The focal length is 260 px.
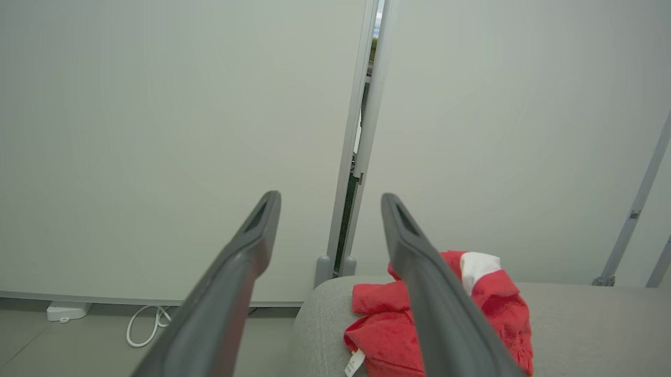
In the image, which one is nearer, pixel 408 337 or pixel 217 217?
pixel 408 337

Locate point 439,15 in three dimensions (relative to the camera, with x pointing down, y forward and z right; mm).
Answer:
(-421, 612, 259)

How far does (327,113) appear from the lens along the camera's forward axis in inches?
25.41

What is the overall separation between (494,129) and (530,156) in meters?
0.167

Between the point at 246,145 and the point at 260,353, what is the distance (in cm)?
56.0

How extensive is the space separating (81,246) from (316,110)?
2.289 feet

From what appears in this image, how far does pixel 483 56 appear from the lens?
657mm

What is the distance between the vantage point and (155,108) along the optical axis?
0.578 metres

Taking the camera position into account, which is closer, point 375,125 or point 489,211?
point 375,125

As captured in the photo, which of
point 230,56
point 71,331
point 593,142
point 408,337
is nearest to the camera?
point 408,337

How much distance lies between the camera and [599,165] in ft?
2.693

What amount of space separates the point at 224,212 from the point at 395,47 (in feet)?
1.976

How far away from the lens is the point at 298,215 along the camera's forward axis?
71.1 cm

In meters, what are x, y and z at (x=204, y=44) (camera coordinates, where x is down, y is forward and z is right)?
(-0.319, 0.559, -0.284)

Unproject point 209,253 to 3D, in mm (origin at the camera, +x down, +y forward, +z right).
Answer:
(180, 696, -337)

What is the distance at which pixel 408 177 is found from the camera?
729mm

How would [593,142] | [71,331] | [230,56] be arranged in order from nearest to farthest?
[230,56] → [71,331] → [593,142]

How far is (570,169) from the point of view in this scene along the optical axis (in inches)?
31.81

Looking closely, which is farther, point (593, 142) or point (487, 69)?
point (593, 142)

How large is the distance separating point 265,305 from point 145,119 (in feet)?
1.958

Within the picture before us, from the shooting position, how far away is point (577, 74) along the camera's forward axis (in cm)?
70.9

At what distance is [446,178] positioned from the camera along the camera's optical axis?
74.8 cm

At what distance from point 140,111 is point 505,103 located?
935 mm
